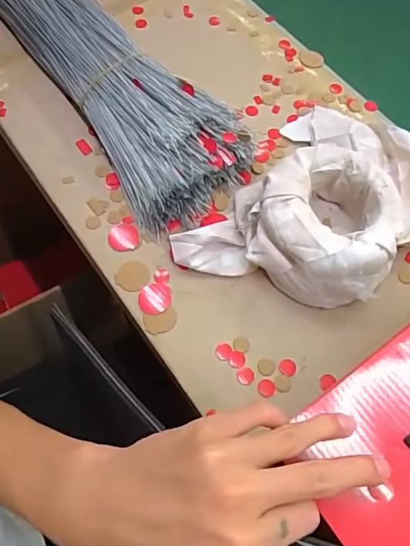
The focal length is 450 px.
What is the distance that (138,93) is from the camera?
42.0cm

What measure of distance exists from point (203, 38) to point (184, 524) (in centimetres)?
51.3

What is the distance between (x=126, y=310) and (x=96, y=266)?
0.050 m

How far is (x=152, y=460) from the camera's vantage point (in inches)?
9.45

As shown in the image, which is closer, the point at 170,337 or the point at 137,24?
the point at 170,337

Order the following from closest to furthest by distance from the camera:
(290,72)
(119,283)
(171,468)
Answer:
(171,468) < (119,283) < (290,72)

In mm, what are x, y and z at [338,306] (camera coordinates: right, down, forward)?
(115, 28, 389)

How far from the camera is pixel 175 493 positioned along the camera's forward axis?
8.85 inches

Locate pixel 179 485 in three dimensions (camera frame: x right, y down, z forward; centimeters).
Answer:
(-1.2, 10.4, 22.5)

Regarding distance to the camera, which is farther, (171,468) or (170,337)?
(170,337)

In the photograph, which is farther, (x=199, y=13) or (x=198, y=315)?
(x=199, y=13)

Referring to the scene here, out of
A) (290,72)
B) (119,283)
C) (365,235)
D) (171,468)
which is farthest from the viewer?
(290,72)

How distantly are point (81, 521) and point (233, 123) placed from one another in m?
0.333

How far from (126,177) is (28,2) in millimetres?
245

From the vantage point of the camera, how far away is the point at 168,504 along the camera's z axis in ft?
0.735

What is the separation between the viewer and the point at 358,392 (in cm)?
33.1

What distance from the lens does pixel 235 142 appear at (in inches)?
16.26

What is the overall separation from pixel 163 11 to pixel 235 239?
32.7 cm

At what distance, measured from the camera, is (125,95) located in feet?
1.390

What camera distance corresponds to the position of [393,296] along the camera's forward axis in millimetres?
397

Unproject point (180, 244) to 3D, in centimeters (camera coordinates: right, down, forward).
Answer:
(-2.1, -2.5, 38.8)

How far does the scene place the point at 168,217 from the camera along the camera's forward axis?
410mm

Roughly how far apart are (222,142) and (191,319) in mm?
165
